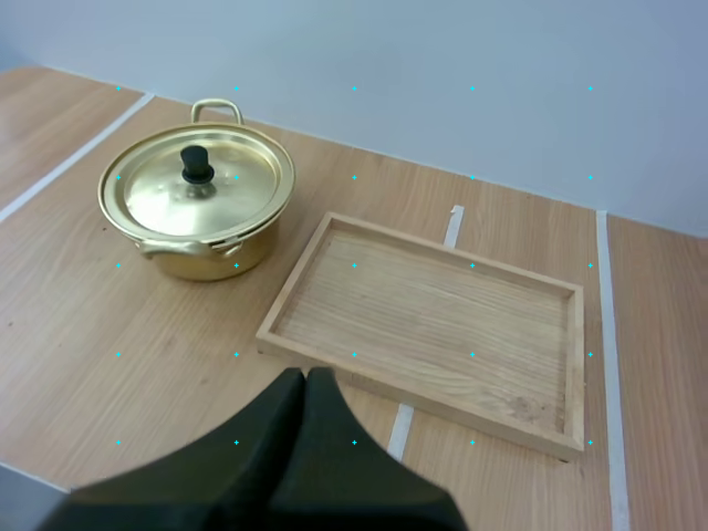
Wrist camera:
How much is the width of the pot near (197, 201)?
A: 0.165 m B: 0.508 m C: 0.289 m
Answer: A
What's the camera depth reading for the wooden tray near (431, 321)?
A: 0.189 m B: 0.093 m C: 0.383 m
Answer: C
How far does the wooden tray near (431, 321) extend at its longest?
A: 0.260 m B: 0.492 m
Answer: A
